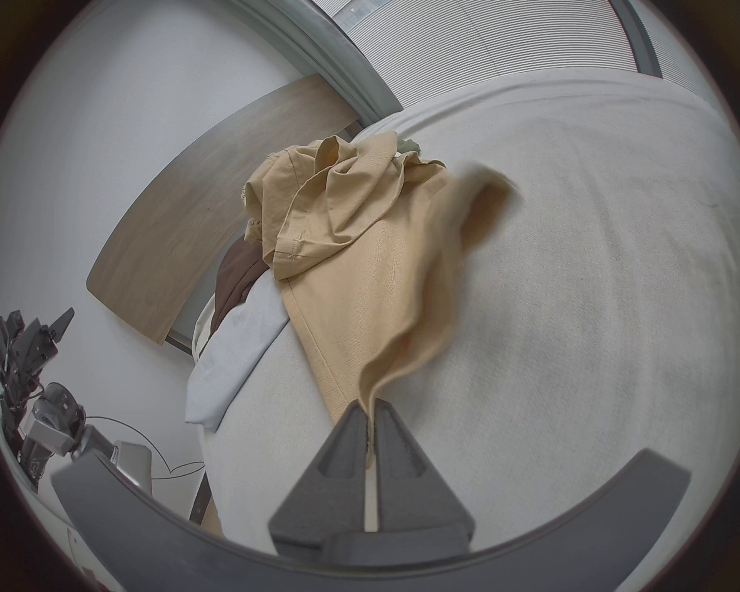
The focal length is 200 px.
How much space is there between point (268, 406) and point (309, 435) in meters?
0.068

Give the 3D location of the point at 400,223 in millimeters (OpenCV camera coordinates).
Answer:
(25, -59, 154)

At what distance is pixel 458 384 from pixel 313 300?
0.395 feet

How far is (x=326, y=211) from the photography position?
177 mm

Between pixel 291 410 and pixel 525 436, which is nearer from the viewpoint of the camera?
pixel 525 436

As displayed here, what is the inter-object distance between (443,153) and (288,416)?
1.199ft

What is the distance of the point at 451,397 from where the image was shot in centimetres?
9.1

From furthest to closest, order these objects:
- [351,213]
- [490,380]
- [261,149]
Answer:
[261,149] → [351,213] → [490,380]

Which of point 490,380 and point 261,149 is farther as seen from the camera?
point 261,149

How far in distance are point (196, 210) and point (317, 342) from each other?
0.799m

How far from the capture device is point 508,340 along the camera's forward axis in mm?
87

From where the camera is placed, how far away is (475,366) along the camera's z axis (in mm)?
91

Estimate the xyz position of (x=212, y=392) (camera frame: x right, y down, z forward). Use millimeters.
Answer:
(-211, 129, 209)

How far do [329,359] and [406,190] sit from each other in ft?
0.536

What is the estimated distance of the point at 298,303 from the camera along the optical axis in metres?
0.167

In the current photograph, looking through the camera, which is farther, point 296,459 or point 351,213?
point 351,213

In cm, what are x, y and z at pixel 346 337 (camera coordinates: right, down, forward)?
(-1.4, 2.5, 12.3)

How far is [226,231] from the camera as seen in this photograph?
0.633 metres

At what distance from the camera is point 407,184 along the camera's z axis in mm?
182

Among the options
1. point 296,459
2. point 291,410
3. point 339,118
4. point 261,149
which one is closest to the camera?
point 296,459

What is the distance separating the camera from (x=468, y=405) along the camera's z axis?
0.084 m

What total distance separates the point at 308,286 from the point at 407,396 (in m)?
0.120

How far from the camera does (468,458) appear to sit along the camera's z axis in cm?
6.9
